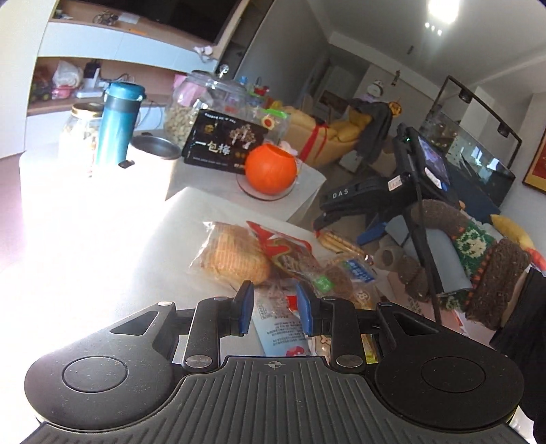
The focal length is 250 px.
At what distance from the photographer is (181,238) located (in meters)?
0.25

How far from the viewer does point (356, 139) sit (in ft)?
6.16

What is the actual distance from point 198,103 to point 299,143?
1253 mm

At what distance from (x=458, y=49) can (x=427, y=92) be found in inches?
81.74

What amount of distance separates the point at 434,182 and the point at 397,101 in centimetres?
568.3

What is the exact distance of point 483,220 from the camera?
5.049 ft

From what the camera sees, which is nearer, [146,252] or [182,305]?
[182,305]

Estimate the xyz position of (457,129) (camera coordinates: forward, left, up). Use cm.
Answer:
(160.8, -153.9, 79.7)

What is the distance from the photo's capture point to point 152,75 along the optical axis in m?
1.73

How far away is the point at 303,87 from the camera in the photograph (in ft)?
16.79

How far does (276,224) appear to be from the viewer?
361 millimetres

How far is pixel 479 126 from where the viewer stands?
2456 millimetres

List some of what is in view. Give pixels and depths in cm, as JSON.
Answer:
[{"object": "packet", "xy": [285, 333], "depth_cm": 19.1}]

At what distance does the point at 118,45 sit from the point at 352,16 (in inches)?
162.83

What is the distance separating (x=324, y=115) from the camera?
505.4 cm

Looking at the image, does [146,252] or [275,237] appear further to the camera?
[275,237]

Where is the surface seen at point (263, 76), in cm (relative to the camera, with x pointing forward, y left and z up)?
(340.6, 15.1, 224.3)

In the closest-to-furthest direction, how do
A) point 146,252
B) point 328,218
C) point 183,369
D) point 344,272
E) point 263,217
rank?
point 183,369 → point 146,252 → point 344,272 → point 328,218 → point 263,217
